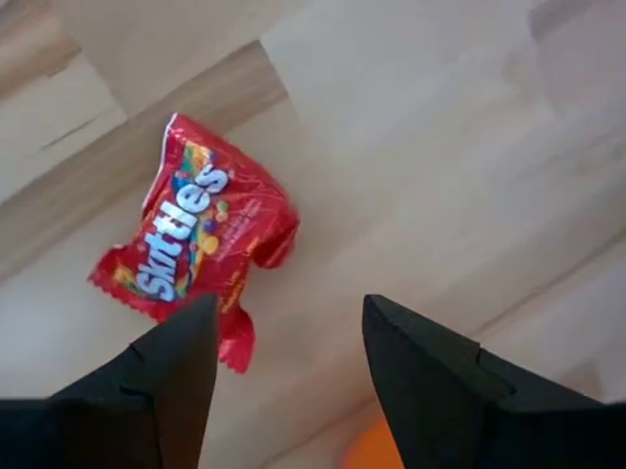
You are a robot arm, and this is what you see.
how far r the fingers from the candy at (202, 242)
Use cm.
Approximately 4.2 cm
